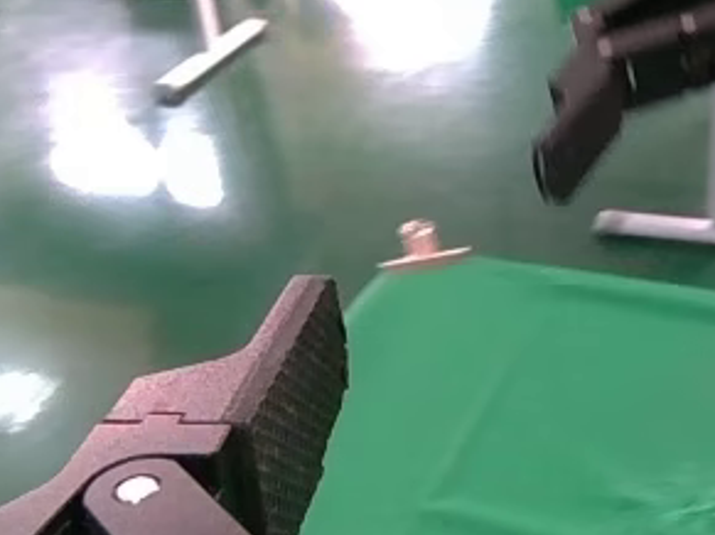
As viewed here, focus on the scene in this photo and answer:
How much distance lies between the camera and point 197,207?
274.6 centimetres

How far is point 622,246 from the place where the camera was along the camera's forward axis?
2.365m

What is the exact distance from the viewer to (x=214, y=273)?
2.495 meters

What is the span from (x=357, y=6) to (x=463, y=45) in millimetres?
523

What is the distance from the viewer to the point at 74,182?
114.86 inches

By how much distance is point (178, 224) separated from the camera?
269.8 centimetres

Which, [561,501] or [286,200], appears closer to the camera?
[561,501]

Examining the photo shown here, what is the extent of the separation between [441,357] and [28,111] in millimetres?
2638

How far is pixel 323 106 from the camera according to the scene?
3.142 metres

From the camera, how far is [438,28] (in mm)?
3550

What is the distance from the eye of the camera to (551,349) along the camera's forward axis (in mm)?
874

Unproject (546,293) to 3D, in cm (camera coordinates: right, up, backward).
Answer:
(16.8, -2.3, -94.2)

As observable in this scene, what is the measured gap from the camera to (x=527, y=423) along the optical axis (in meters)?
0.807

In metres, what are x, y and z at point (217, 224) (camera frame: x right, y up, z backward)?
(-0.310, 0.102, -2.679)

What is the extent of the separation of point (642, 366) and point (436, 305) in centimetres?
19.5

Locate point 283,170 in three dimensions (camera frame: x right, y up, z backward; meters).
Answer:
(-0.171, 0.248, -2.857)

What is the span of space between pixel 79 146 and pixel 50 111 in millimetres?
252

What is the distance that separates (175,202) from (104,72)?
86.7 centimetres

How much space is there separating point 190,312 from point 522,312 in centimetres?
154.2
